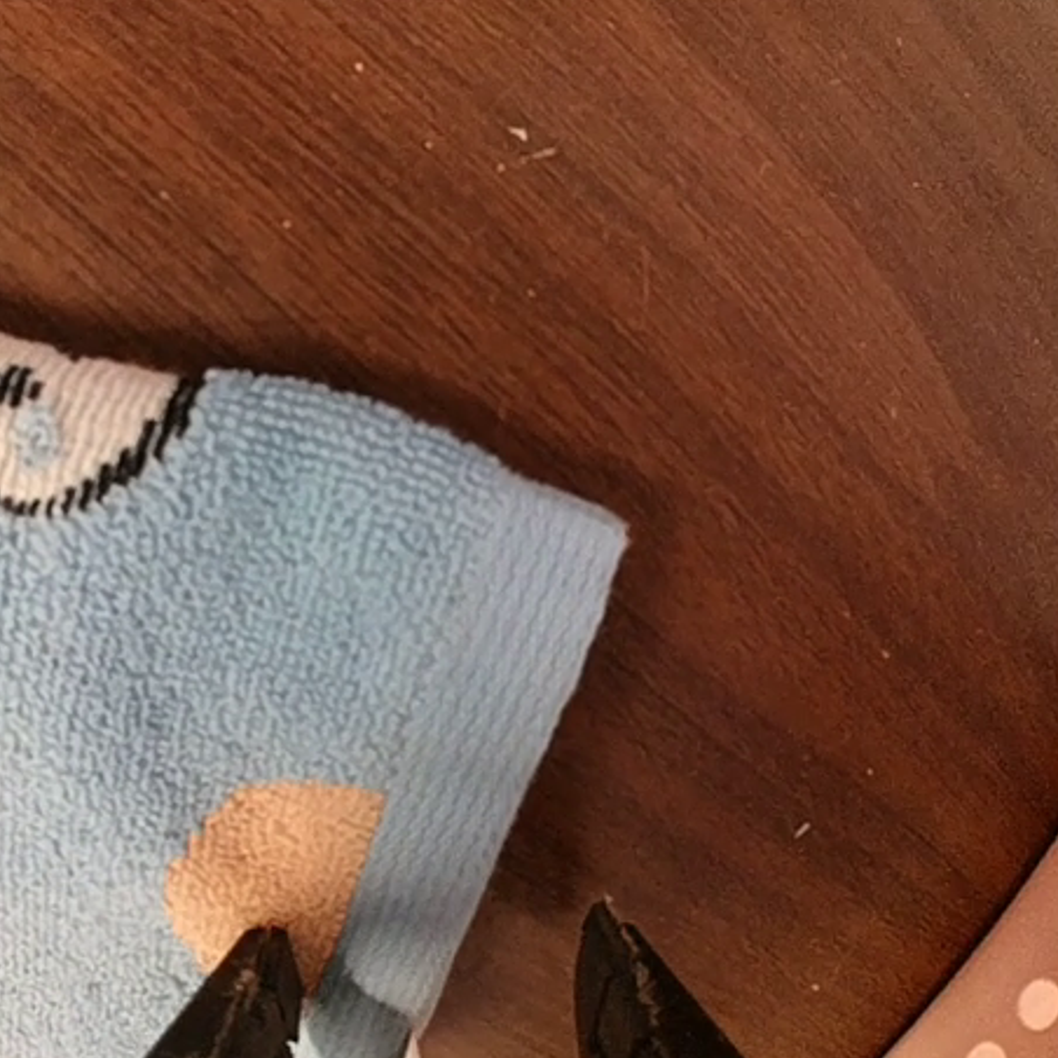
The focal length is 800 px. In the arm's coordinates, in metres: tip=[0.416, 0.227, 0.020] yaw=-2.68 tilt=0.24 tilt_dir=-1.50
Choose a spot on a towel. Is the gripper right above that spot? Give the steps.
Towel: pixel (80, 668)
Going straight down, the gripper lands at: (441, 965)
Error right in the picture ≈ -0.037 m
Error up in the picture ≈ 0.044 m
Picture right, in the arm's axes = (cos(yaw), sin(yaw)) = (cos(-2.68), sin(-2.68)) = (-0.895, -0.445)
Picture up, in the arm's axes = (-sin(yaw), cos(yaw)) = (0.445, -0.895)
Move = error right × picture right + error up × picture up = -0.037 × (-0.895, -0.445) + 0.044 × (0.445, -0.895) = (0.053, -0.023) m
New position = tip + move = (0.416, 0.227) + (0.053, -0.023) = (0.469, 0.204) m
Distance to move = √(0.053² + (-0.023)²) = 0.058 m
Lined up (within 0.02 m)? 0.058 ≥ 0.02, so no
